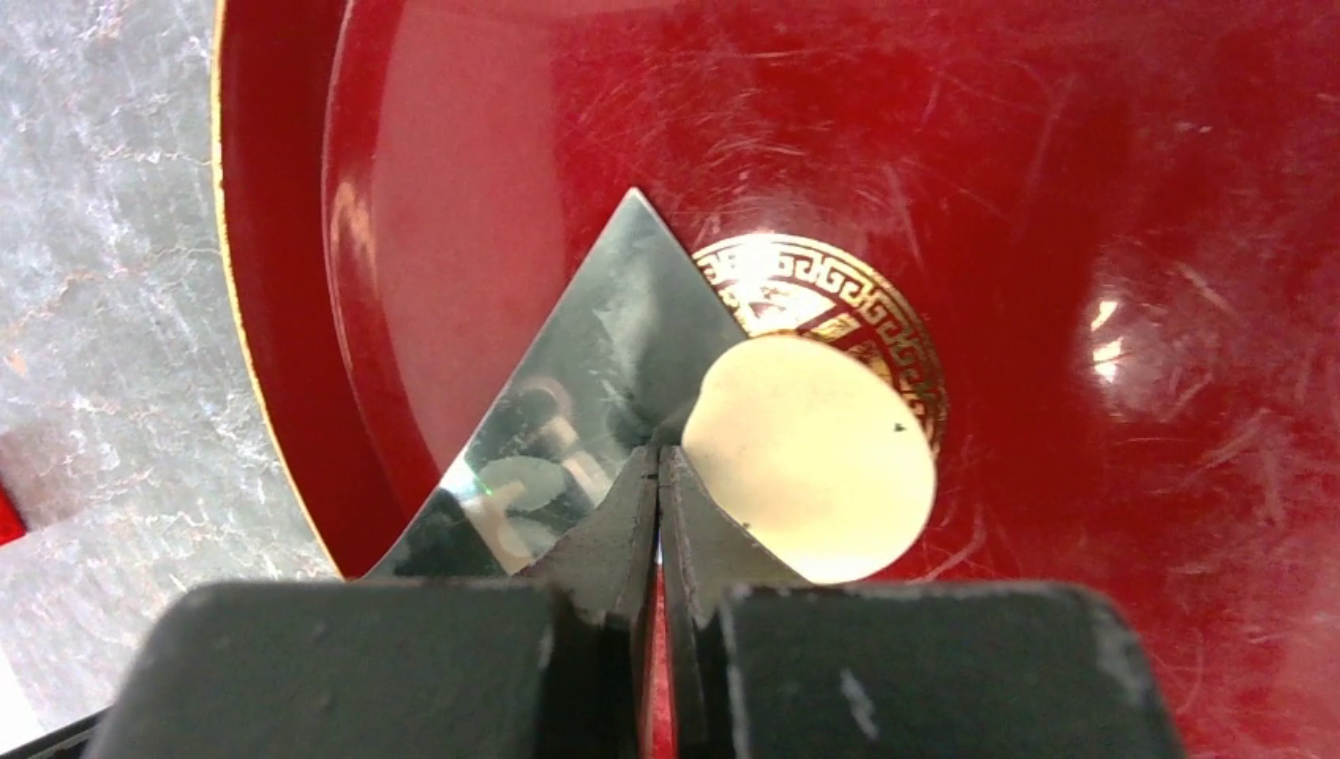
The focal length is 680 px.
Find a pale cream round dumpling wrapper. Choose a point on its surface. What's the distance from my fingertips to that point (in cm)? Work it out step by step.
Where the fingertips would meet: at (661, 461), depth ≈ 14.9 cm
Pale cream round dumpling wrapper: at (806, 449), depth ≈ 13.8 cm
Forward = object depth - fingertip depth = 13.8 - 14.9 = -1.1 cm
Right of the fingertips ≈ 2.9 cm
Down from the fingertips ≈ -0.3 cm
Total distance = sqrt(forward^2 + right^2 + down^2) = sqrt((-1.1)^2 + 2.9^2 + (-0.3)^2) = 3.1 cm
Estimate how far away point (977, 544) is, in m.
0.140
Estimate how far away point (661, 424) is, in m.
0.160
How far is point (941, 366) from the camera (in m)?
0.132
